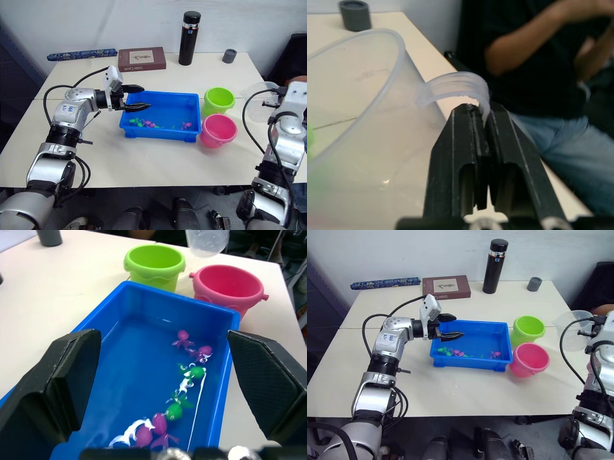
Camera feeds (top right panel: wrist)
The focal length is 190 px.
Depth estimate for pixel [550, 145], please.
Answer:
~26.3 in
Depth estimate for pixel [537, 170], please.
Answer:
~2.3 in
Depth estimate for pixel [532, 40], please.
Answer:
~19.9 in
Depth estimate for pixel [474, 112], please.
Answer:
~3.0 in
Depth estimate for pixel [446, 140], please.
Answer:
~2.5 in
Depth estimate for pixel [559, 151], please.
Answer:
~25.2 in
